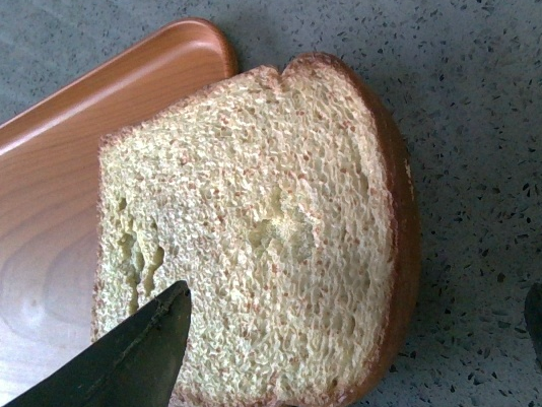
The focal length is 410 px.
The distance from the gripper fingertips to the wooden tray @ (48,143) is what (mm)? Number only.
232
